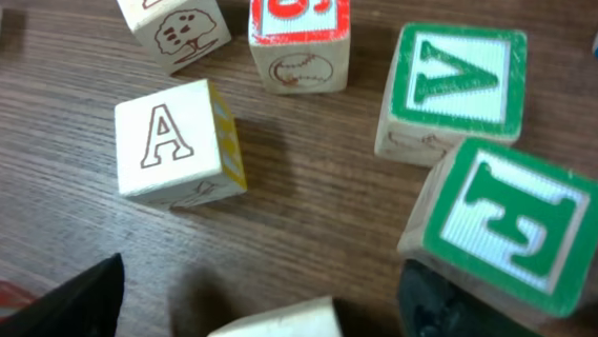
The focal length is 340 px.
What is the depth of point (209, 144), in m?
0.090
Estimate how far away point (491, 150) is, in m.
0.072
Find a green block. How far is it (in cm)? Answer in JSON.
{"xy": [513, 229], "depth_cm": 6.7}
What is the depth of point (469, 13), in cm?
12.3
